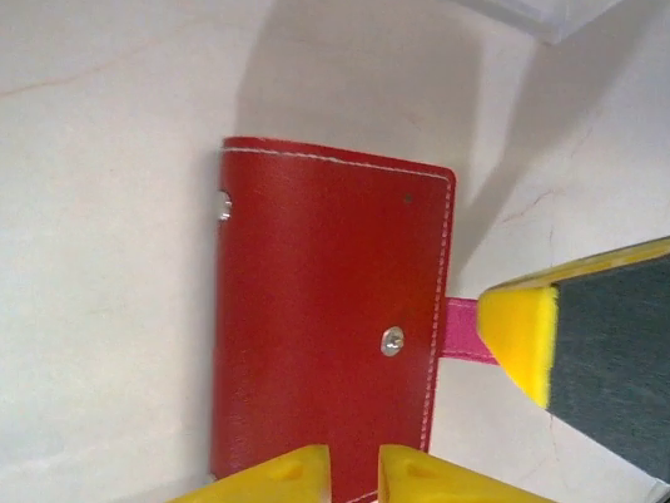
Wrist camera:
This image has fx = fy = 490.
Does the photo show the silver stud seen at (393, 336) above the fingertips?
yes

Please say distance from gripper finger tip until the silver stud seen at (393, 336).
58 mm

